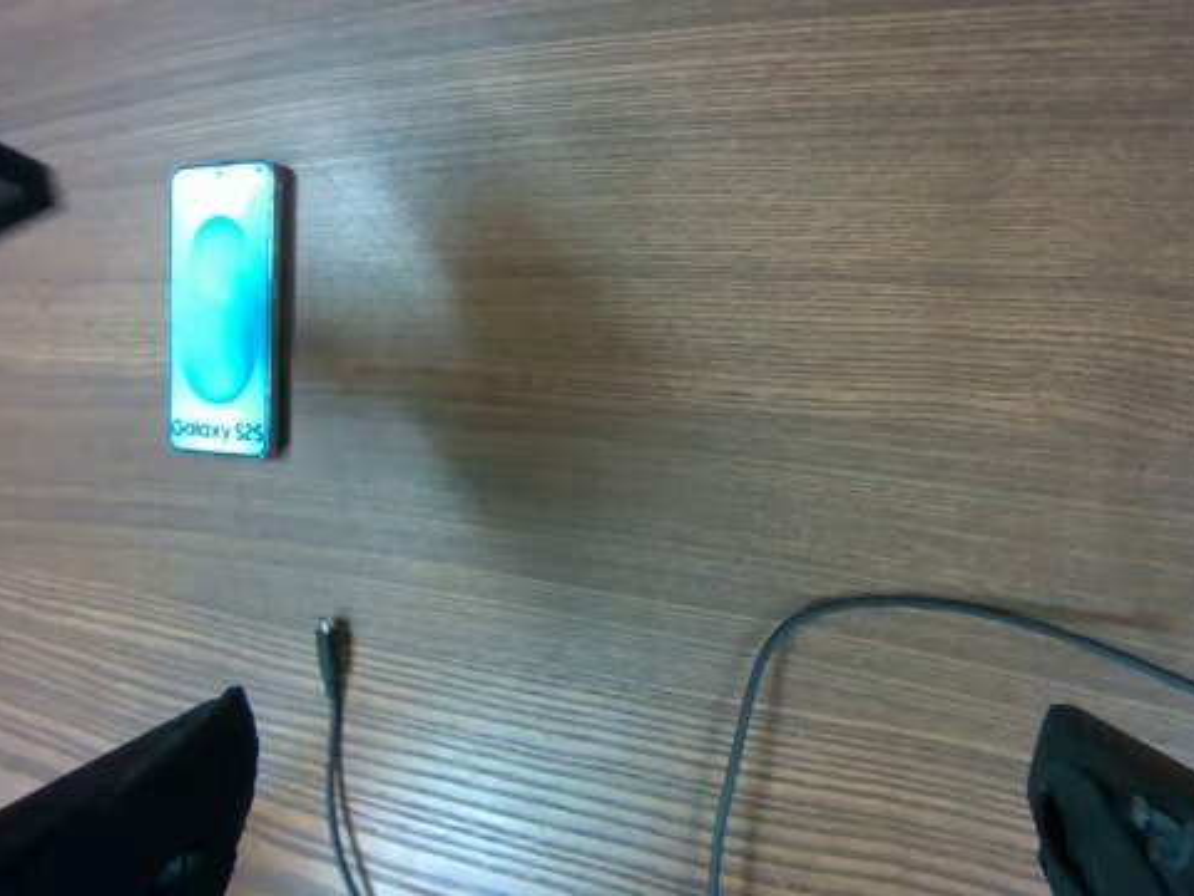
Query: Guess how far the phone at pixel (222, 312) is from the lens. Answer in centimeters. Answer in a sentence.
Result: Along the camera's viewing axis, the phone at pixel (222, 312) is 40.3 cm out.
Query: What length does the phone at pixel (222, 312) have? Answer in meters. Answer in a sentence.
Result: The span of the phone at pixel (222, 312) along its longest direction is 0.145 m.
